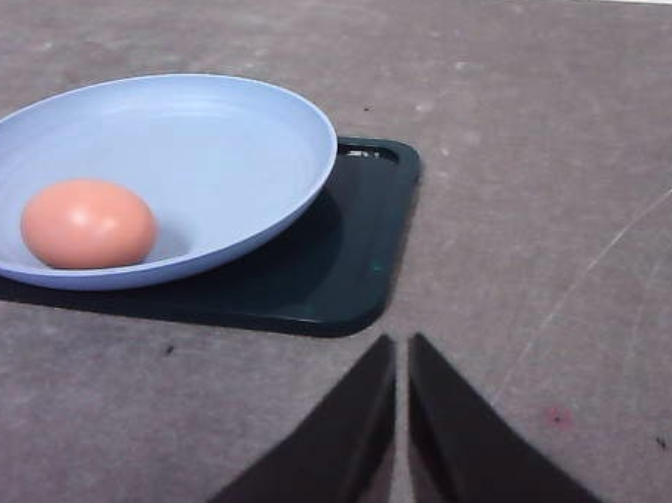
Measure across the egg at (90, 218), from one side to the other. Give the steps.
Actual size: about 4.0 cm
Opposite edges: (90, 179), (90, 268)
Apparent size = 268 - 179 = 89 px
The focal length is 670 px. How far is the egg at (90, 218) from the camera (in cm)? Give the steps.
Depth = focal length * actual size / apparent size = 670 * 4.0 / 89 = 30.1 cm
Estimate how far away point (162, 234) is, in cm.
33.9
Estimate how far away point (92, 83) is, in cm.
50.6
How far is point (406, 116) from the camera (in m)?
0.467
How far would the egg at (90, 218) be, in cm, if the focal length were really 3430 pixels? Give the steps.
Depth = focal length * actual size / apparent size = 3430 * 4.0 / 89 = 154.2 cm
